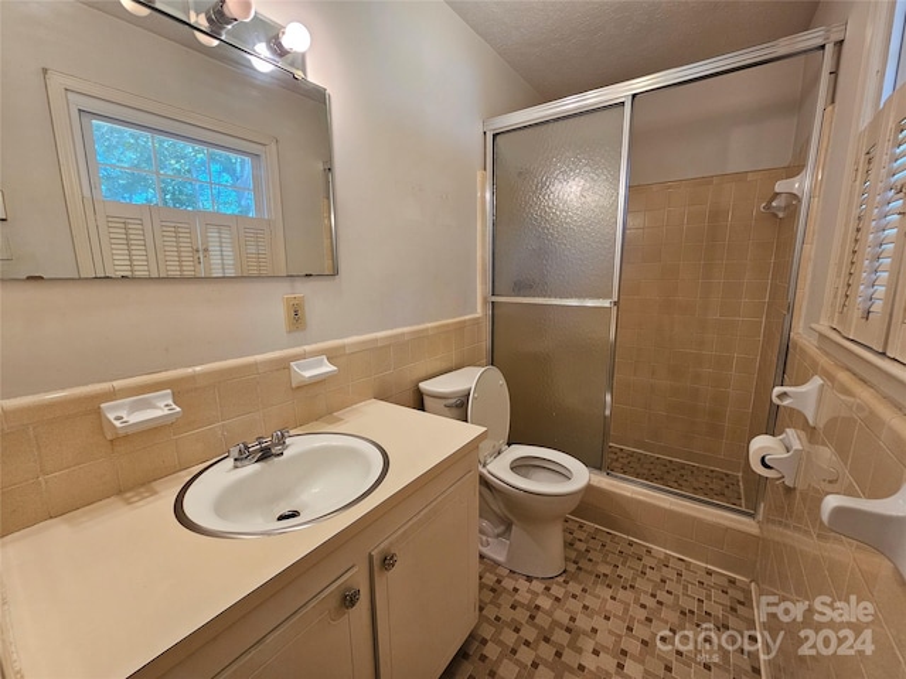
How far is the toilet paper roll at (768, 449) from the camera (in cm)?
110.4
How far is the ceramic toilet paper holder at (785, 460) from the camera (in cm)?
105.6
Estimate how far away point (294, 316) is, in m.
1.181
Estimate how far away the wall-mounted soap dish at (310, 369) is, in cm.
118.9
